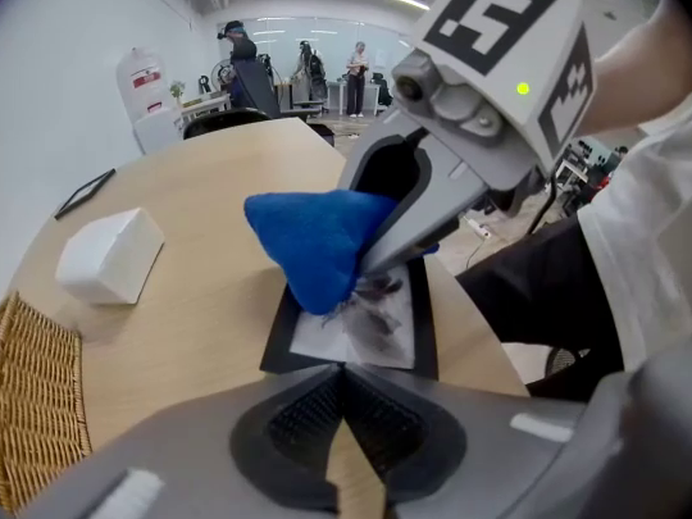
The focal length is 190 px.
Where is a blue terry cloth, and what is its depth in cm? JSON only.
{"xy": [313, 233], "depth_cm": 11.0}
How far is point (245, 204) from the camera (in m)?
0.12
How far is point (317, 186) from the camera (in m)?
0.25
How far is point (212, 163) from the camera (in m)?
0.31
